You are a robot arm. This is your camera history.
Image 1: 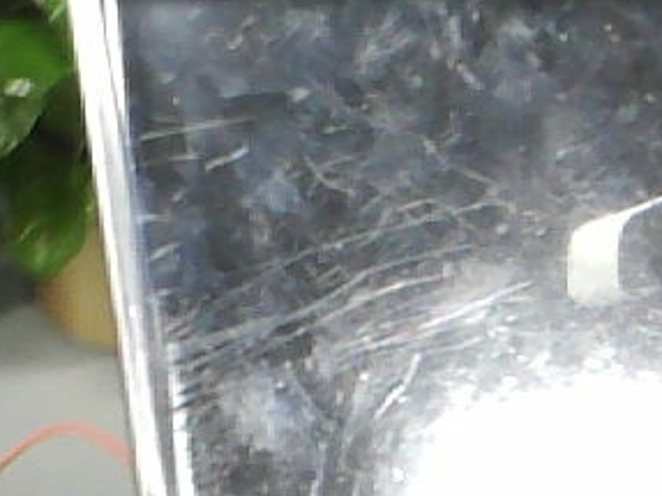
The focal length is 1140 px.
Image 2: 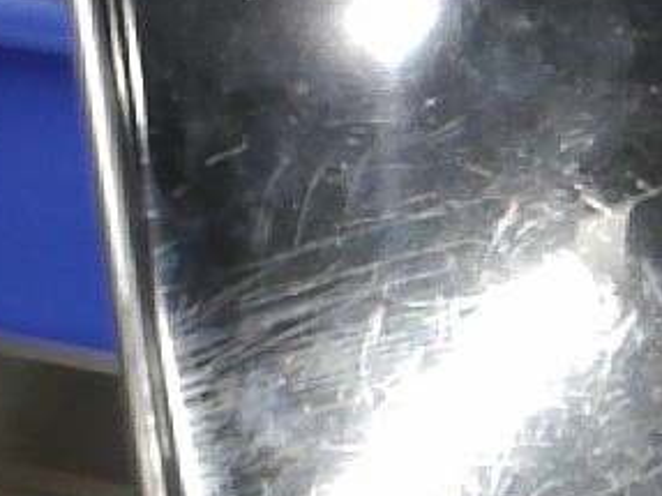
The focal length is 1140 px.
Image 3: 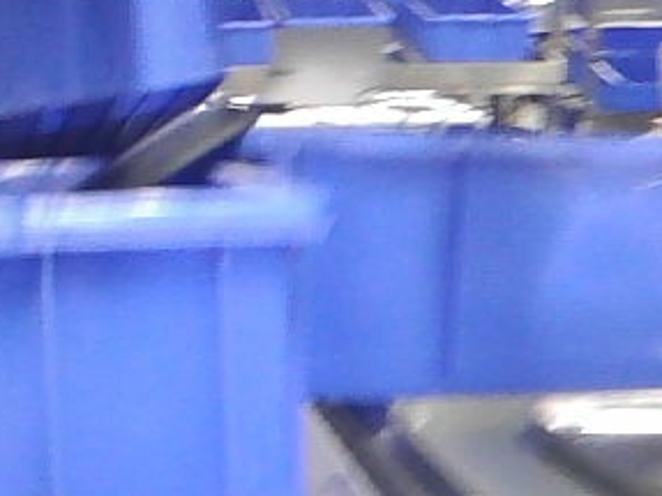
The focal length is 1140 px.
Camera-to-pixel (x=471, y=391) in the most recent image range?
758 millimetres
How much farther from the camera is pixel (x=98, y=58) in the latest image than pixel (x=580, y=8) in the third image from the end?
714 millimetres
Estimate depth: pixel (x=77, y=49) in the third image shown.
919 millimetres
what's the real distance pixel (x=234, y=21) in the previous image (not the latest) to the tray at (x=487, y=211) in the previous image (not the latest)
46 millimetres
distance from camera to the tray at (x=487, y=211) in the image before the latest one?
169 millimetres
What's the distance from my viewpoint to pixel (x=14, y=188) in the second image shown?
467 millimetres
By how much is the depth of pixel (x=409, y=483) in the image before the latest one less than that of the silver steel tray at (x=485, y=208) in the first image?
36 millimetres
